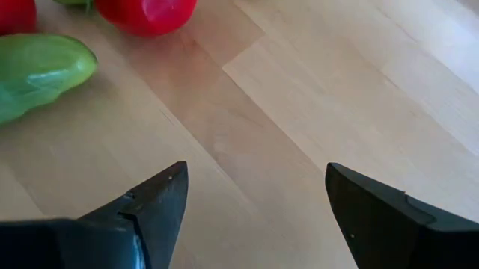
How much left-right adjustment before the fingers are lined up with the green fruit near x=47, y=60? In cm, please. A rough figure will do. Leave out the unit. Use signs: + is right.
-11
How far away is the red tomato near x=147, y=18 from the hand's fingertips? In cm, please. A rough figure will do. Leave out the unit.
11
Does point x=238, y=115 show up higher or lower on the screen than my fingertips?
higher
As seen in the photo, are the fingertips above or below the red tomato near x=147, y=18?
below
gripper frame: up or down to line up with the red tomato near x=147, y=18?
up
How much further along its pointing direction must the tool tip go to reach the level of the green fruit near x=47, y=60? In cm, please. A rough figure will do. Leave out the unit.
4
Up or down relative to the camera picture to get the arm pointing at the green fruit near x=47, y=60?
up
